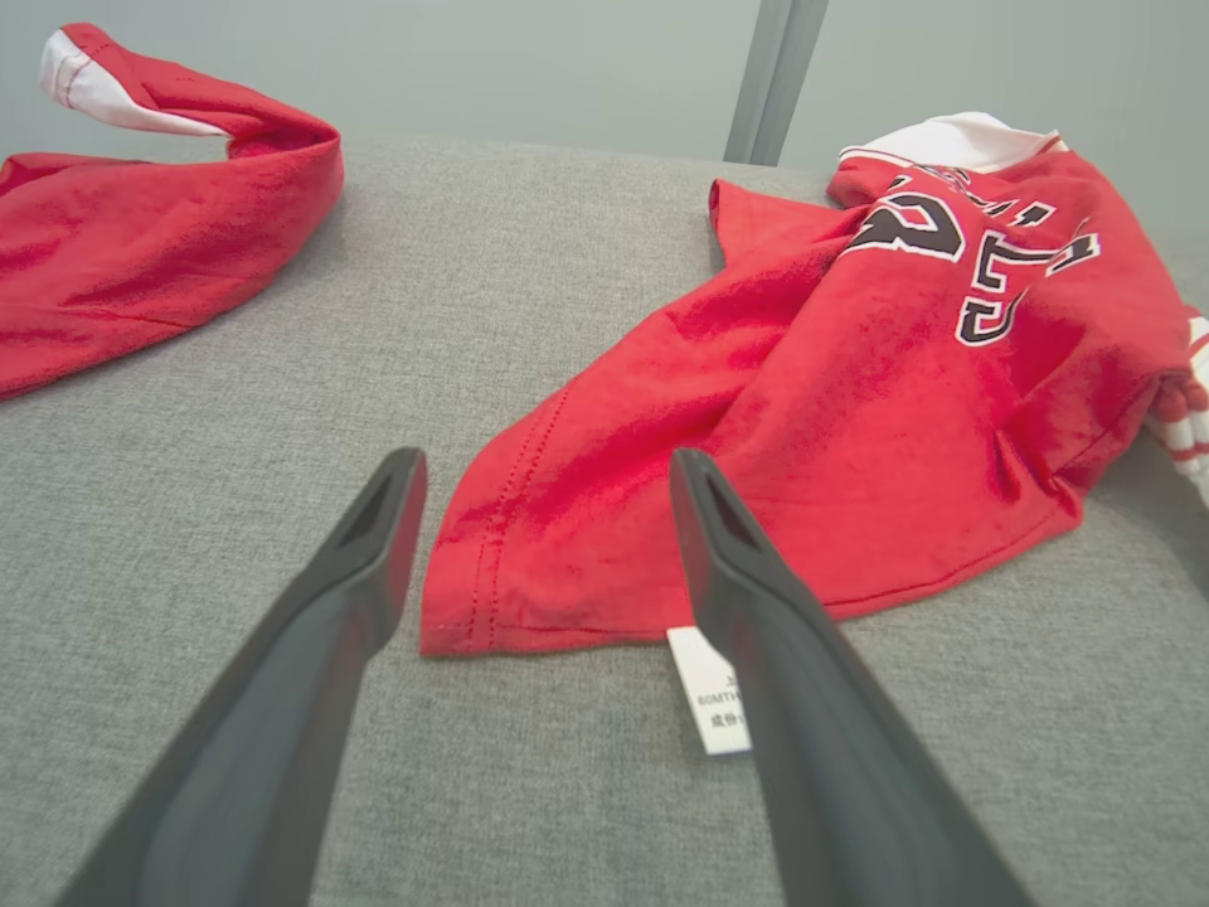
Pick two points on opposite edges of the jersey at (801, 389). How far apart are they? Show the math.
Physical size ≈ 21.2 cm
Endpoints: (500, 433), (1190, 333)
Size in the image = √((1190 − 500)² + (433 − 333)²) = 697 px
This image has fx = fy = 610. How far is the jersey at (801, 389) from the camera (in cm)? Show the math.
Distance = focal length × physical size / size in the image = 610 × 21.2 / 697 = 18.6 cm
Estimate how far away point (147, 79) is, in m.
0.235
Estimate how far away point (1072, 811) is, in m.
0.137
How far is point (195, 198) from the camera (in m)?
0.215
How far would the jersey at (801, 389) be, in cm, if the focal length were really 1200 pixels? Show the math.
Distance = focal length × physical size / size in the image = 1200 × 21.2 / 697 = 36.5 cm
